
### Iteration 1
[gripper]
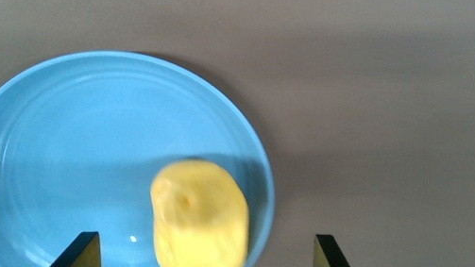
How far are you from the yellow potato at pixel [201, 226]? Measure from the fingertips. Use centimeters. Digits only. 5.3
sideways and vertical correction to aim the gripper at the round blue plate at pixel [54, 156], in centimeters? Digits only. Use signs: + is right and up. [-11.2, 1.8]

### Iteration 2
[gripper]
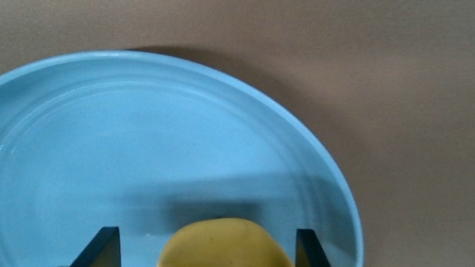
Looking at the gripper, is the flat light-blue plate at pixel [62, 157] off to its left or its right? left
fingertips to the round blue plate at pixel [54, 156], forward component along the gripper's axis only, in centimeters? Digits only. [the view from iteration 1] 8.8
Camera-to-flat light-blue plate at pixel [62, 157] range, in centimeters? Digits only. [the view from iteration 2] 17.2
